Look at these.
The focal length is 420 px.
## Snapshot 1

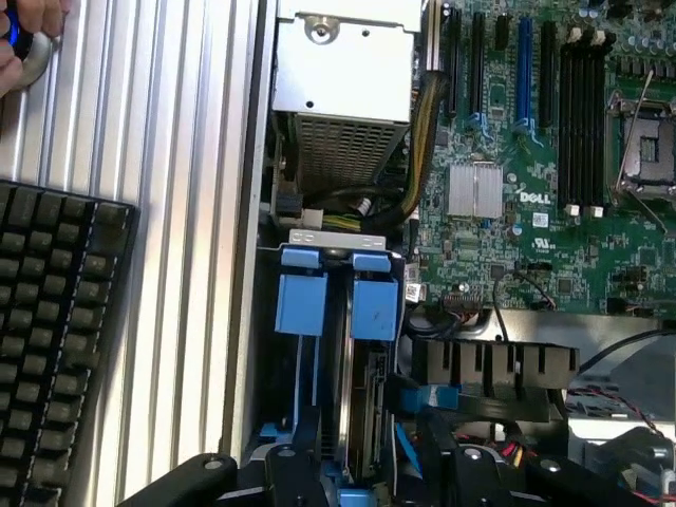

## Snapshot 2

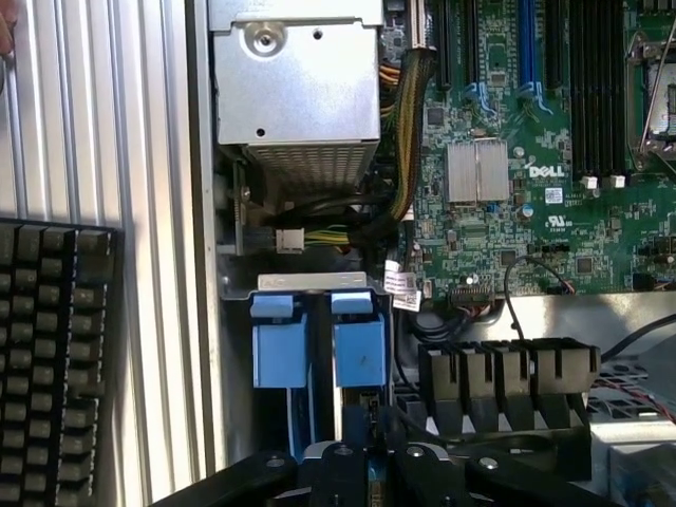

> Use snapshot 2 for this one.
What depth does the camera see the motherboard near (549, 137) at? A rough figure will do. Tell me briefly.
I'd estimate 303 mm.
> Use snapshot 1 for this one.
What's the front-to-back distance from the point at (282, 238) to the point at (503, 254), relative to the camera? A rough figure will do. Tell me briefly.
The point at (503, 254) is 110 mm farther back.
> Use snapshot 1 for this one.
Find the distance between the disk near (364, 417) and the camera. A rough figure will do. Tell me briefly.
It's about 189 mm away.
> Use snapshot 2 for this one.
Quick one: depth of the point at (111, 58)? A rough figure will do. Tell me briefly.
It's roughly 318 mm from the lens.
